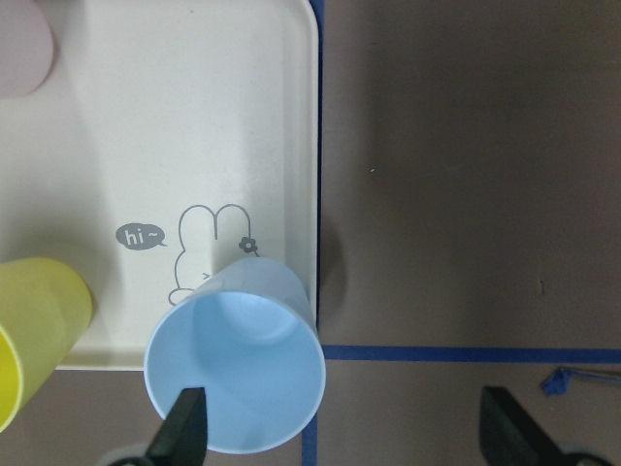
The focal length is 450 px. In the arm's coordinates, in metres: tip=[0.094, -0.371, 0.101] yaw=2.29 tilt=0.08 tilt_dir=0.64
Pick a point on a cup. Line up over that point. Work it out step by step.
Cup: at (240, 339)
Spot straight below the gripper: (335, 293)
Error right in the image ≈ -0.057 m
Error up in the image ≈ -0.024 m
Image right, in the arm's axes = (cos(yaw), sin(yaw)) = (cos(2.29), sin(2.29)) = (-0.659, 0.752)
Image up, in the arm's axes = (-sin(yaw), cos(yaw)) = (-0.752, -0.659)
Move = error right × image right + error up × image up = -0.057 × (-0.659, 0.752) + (-0.024) × (-0.752, -0.659) = (0.056, -0.027) m
New position = tip + move = (0.094, -0.371) + (0.056, -0.027) = (0.150, -0.398) m
Length of the move = √(0.056² + (-0.027)²) = 0.062 m
Lined up before the move (within 0.02 m)? 0.062 ≥ 0.02, so no
